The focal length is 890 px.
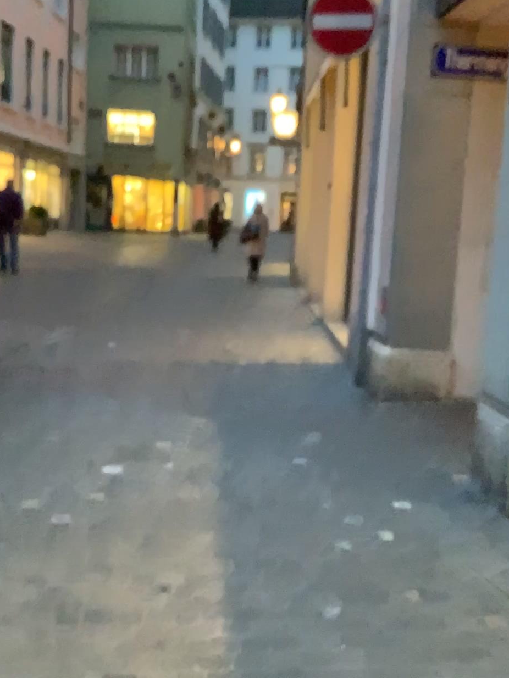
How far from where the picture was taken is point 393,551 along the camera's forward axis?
342cm

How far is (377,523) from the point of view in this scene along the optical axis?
3726 mm

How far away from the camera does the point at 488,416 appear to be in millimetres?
4350

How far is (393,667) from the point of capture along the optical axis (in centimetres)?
254

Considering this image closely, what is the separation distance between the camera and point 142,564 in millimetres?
3246

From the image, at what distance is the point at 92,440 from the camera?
480 centimetres

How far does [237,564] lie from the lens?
10.7ft

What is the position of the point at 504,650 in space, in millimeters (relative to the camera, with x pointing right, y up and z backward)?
(773, -963, -2690)

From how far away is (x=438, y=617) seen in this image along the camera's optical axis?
113 inches

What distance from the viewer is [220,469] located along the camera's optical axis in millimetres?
4391
